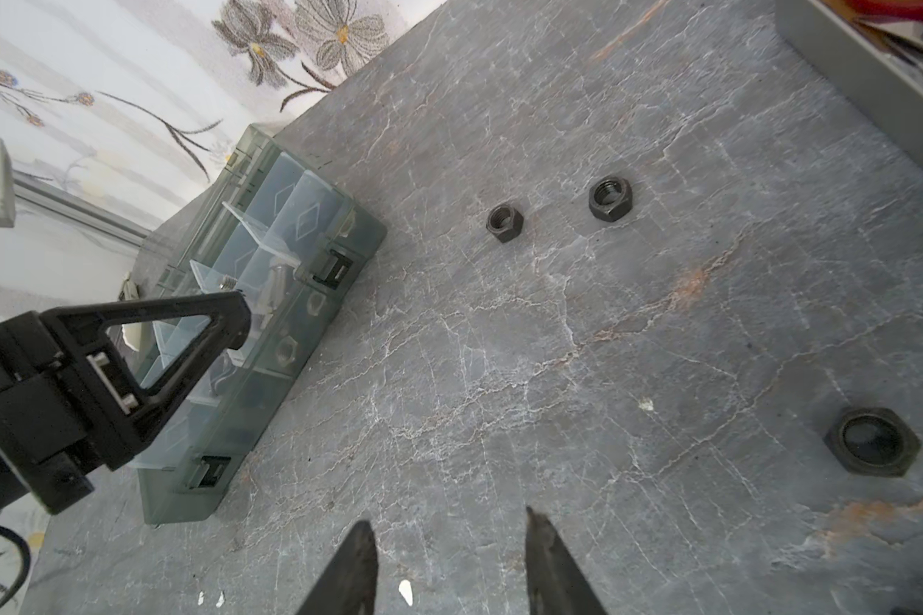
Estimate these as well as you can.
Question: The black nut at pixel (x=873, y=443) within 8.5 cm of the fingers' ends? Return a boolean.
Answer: false

